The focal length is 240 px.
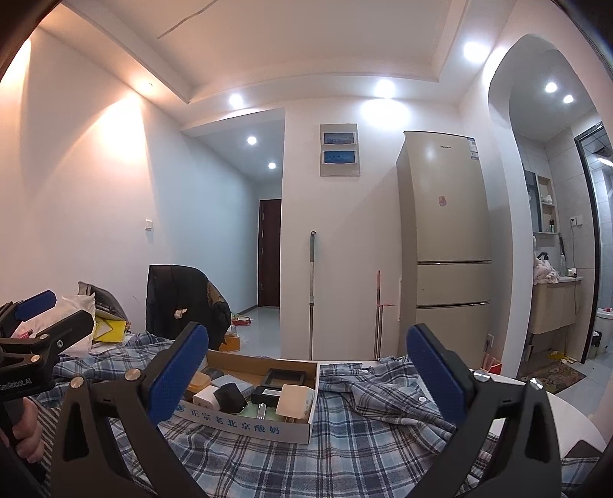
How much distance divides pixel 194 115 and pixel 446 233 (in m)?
2.588

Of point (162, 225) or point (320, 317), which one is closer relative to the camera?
point (320, 317)

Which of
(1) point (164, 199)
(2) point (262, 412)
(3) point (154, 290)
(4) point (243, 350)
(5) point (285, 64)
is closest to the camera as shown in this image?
(2) point (262, 412)

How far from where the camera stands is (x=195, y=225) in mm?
2688

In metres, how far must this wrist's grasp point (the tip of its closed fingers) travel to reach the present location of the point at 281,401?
0.234

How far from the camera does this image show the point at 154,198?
1926 mm

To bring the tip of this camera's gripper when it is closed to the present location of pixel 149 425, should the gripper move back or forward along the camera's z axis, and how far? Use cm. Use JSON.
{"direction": "back", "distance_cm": 8.8}

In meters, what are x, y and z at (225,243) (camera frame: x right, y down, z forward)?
(-1.215, -0.191, 3.437)

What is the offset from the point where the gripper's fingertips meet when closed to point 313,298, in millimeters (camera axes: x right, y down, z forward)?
(64, 293, 1677)

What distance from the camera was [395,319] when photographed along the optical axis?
1.671 metres

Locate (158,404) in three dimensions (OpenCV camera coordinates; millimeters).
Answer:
(-52, 52, 59)

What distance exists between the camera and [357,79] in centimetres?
155.6

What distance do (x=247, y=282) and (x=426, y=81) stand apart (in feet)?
13.350

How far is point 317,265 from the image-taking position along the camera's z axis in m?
1.820

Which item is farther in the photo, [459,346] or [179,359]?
[459,346]

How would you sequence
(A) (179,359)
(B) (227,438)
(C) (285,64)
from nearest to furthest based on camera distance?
(A) (179,359) < (B) (227,438) < (C) (285,64)

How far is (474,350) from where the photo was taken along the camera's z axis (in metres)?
1.128

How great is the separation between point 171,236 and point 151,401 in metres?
2.590

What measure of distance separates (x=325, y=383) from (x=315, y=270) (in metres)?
1.436

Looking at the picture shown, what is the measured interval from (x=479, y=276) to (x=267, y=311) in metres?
3.692

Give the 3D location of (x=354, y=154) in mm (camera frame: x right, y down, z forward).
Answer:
(409, -843, 1794)

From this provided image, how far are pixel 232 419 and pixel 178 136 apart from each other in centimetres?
281.8

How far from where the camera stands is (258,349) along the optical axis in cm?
238.5

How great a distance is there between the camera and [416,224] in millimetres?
1235

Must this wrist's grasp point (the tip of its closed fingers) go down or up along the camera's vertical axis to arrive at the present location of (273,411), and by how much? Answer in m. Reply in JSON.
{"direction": "down", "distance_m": 0.193}

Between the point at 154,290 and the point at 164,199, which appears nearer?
the point at 154,290

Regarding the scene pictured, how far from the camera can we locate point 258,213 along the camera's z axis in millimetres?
4764
